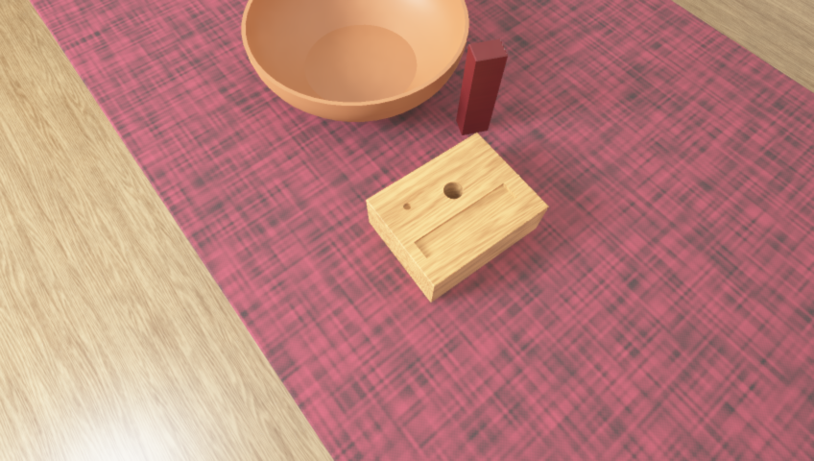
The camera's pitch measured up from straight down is 26°.
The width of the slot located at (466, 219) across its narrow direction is 1.6 centimeters.
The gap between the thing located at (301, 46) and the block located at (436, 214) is 5.2 centimeters.
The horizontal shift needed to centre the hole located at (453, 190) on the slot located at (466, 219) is 2.7 centimeters.
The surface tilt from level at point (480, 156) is 0°.
